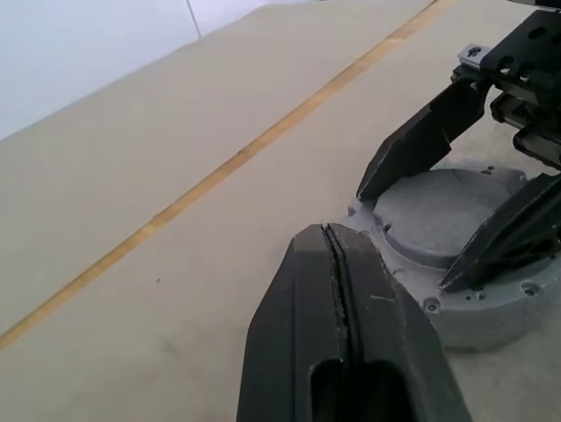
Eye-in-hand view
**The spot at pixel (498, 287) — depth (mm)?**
Depth: 142 millimetres.

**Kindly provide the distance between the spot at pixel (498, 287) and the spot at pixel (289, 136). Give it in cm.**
I get 22.7 centimetres.

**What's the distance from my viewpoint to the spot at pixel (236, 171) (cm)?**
Somewhere near 31.5 centimetres.

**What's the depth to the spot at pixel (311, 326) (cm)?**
Somewhere near 6.1 centimetres.

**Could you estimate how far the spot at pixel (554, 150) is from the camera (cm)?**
It's roughly 15.7 centimetres from the lens.

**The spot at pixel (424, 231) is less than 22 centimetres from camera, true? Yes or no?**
Yes

